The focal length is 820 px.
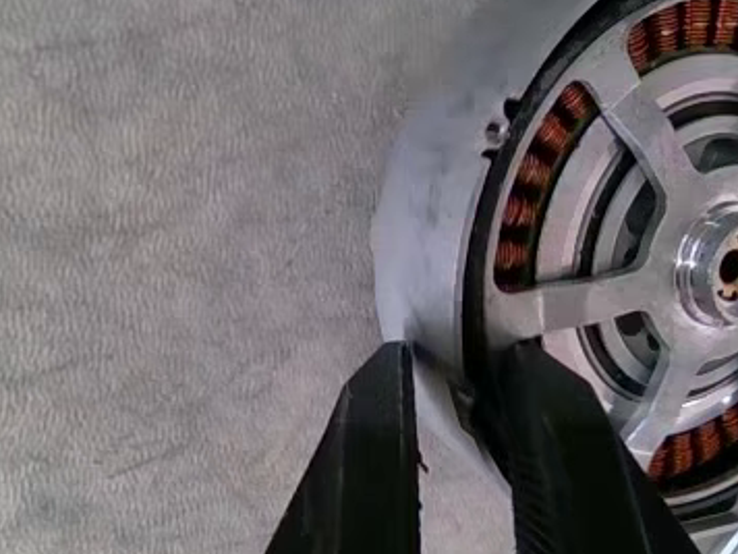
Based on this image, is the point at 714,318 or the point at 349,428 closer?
the point at 349,428

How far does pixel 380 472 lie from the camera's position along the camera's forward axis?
0.243 feet

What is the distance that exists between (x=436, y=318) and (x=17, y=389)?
0.054 meters

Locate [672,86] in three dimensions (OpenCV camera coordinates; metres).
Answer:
(0.040, -0.025, 0.107)

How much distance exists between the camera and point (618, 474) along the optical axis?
75 mm

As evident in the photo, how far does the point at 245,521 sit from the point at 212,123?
2.39 inches

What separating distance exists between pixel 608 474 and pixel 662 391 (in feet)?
0.142

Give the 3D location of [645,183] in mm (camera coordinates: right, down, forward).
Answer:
(36, -12, 106)

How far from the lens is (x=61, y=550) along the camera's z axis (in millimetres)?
113

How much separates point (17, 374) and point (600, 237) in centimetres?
7.7

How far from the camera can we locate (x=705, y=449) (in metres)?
0.125

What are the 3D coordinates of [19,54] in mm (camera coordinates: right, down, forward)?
(-41, -26, 95)

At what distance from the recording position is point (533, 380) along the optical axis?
0.087 meters

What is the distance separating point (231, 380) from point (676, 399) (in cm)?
6.4

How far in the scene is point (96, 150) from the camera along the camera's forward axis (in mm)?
101

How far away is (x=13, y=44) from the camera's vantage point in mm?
94

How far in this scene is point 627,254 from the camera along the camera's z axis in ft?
0.353

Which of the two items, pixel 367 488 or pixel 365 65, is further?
pixel 365 65

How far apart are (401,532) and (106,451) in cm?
5.8

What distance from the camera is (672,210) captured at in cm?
10.4

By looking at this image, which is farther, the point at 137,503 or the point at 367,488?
the point at 137,503
